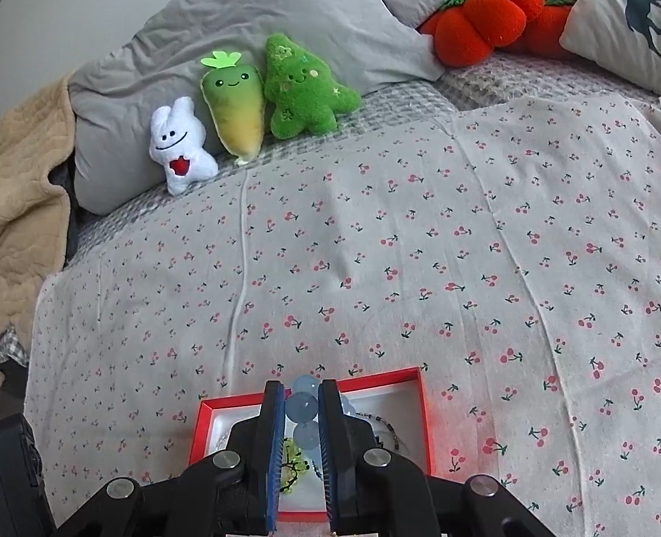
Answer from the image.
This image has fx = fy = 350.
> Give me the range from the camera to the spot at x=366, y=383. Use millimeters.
233 millimeters, roughly.
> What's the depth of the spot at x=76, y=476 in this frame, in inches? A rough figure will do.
About 12 inches from the camera.
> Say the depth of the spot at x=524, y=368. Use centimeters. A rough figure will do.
It's 24 centimeters away.
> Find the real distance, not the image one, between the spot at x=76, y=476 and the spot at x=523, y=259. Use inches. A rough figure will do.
Estimated: 23 inches.
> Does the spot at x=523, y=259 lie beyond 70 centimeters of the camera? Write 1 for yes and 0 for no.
0
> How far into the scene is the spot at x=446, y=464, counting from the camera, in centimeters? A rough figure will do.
It's about 21 centimeters away.
